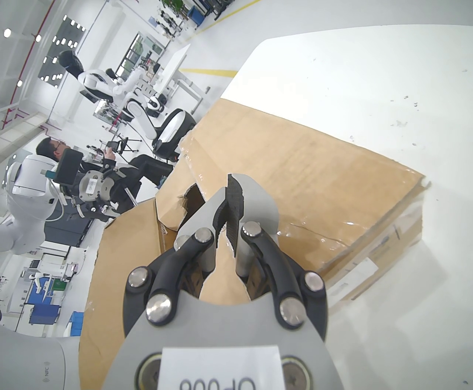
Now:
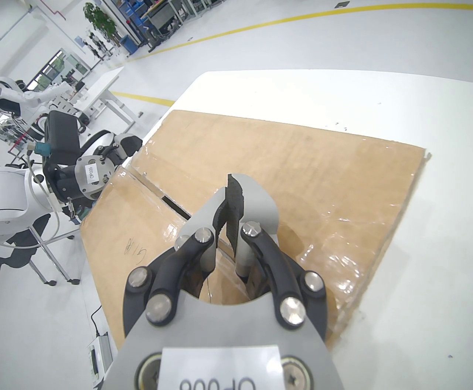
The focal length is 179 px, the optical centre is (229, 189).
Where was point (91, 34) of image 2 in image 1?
[162, 12]
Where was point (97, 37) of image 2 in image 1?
[167, 14]
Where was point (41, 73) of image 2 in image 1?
[125, 58]
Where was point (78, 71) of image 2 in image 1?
[154, 51]
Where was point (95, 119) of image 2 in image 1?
[171, 98]
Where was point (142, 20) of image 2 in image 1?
out of view
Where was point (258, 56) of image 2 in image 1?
[332, 4]
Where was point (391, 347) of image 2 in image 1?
[401, 357]
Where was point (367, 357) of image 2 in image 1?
[374, 357]
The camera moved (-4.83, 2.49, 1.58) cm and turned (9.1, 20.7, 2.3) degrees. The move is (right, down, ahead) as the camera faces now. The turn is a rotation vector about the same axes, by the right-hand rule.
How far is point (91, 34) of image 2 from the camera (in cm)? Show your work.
Same point in image 1: (162, 12)
Lens distortion: too large to triangulate
Estimated depth ≈ 489.7 cm
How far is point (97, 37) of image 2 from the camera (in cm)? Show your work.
Same point in image 1: (167, 14)
Lens distortion: too large to triangulate
Estimated depth ≈ 501.0 cm
